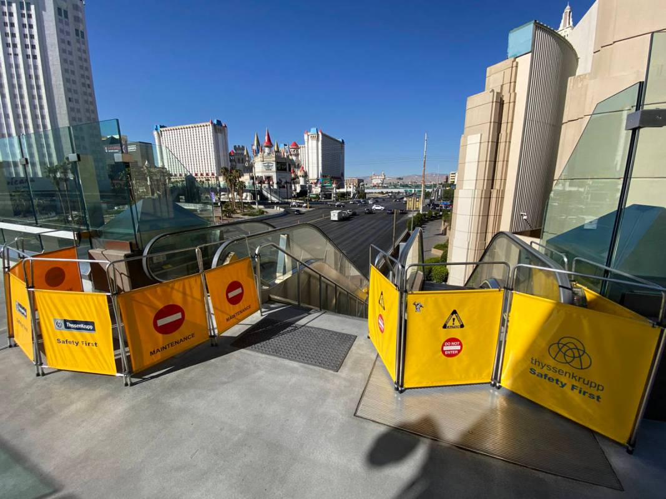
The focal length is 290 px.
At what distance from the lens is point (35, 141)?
29.2ft

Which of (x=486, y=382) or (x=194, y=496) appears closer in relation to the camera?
(x=194, y=496)

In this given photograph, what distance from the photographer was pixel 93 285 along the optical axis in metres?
7.00

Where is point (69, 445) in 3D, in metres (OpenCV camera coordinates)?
(-2.51, 1.87, 2.79)

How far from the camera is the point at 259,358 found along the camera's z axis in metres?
4.25

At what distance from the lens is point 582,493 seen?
2.33m

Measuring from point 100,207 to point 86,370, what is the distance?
17.4 feet

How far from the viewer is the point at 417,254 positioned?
9.62m

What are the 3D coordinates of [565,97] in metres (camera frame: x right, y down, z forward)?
(11.63, -7.59, 14.65)

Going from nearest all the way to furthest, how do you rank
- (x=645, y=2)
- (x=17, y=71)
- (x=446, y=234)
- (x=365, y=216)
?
1. (x=645, y=2)
2. (x=446, y=234)
3. (x=365, y=216)
4. (x=17, y=71)

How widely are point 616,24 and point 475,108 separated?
6713 mm

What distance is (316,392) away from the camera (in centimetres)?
352

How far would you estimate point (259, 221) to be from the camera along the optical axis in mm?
8578

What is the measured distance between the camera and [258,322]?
537cm

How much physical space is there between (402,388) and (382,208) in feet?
225

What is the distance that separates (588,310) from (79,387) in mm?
5692

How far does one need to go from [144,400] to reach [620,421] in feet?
16.2

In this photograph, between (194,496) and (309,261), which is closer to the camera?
(194,496)

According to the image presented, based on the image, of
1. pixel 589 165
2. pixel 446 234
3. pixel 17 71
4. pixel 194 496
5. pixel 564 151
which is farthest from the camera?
pixel 17 71

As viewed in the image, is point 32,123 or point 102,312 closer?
point 102,312

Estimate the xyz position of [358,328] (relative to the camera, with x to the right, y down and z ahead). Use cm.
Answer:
(45, 139, 515)

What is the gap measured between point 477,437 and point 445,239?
33525 mm

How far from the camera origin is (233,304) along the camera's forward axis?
4902 mm
